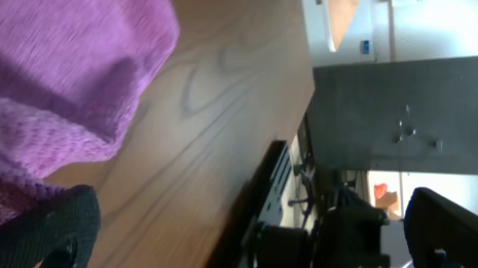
> To center the gripper's aim on the purple cloth at (48, 27), which vertical direction in the camera picture?
That's a move up.
> can u tell if the purple cloth at (48, 27) is left or right of gripper
For the purple cloth at (48, 27), it's left.
> how far in front of the tool tip is the purple cloth at (48, 27), along the approach
In cm, please.
11.9 cm ahead.
